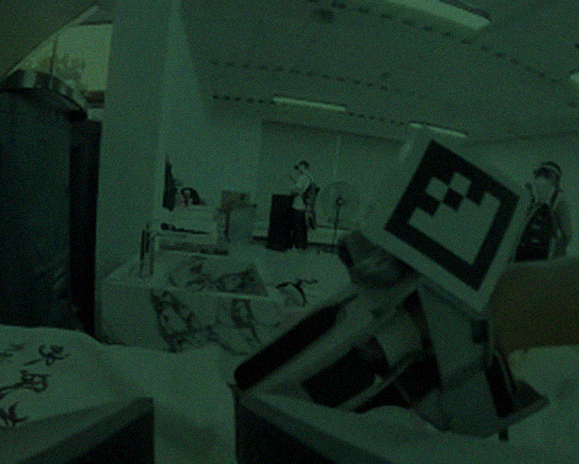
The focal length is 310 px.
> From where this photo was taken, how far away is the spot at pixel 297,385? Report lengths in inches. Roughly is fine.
In camera coordinates, the spot at pixel 297,385 has a depth of 6 in.
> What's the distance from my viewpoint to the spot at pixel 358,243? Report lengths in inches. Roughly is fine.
The camera's distance to the spot at pixel 358,243 comes out to 8 in.
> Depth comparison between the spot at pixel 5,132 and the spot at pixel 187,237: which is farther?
Of the pair the spot at pixel 5,132 and the spot at pixel 187,237, the one farther out is the spot at pixel 187,237.
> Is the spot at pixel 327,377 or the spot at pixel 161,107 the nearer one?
Checking the spot at pixel 327,377 against the spot at pixel 161,107, the one with less depth is the spot at pixel 327,377.
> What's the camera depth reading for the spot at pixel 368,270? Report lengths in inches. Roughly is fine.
The camera is separated from the spot at pixel 368,270 by 7 in.
